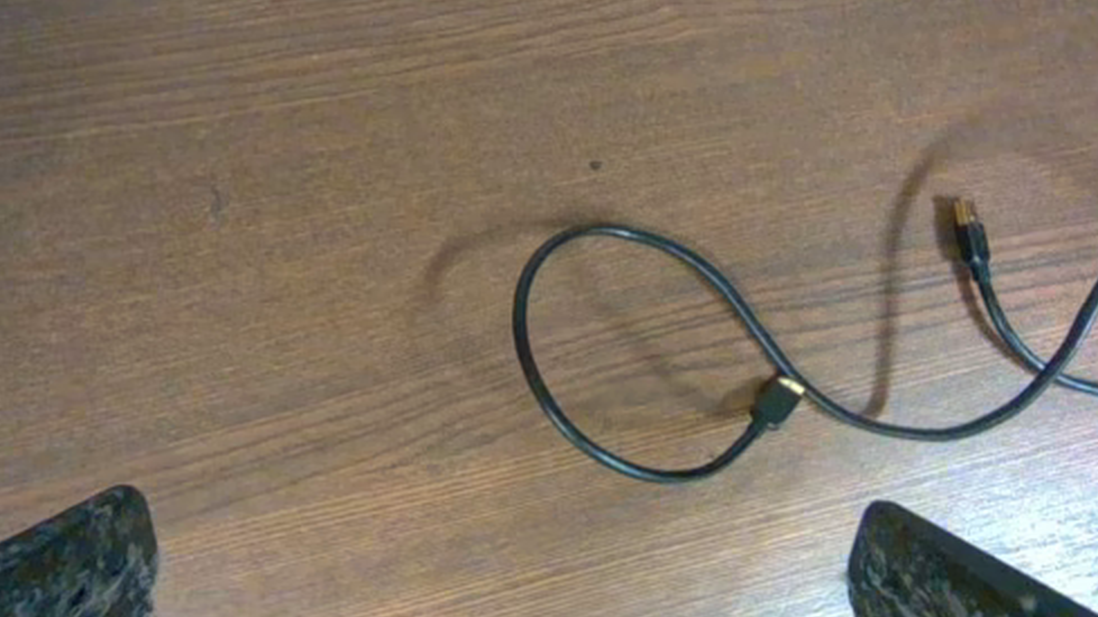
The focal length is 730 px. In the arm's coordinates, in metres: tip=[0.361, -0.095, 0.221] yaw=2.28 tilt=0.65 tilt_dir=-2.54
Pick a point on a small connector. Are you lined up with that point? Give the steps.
Small connector: pixel (973, 243)
Going straight down, the gripper lands at: (469, 448)
Error right in the picture ~ 0.243 m
Error up in the picture ~ 0.100 m
Picture right, in the arm's axes = (cos(yaw), sin(yaw)) = (cos(2.28), sin(2.28)) = (-0.651, 0.759)
Picture up, in the arm's axes = (-sin(yaw), cos(yaw)) = (-0.759, -0.651)
Move = error right * picture right + error up * picture up = 0.243 * (-0.651, 0.759) + 0.100 * (-0.759, -0.651) = (-0.234, 0.119) m
Goal = tip + move = (0.361, -0.095) + (-0.234, 0.119) = (0.127, 0.024) m
Distance to move = sqrt((-0.234)**2 + 0.119**2) = 0.263 m
Lined up (within 0.02 m)? 0.263 >= 0.02, so no
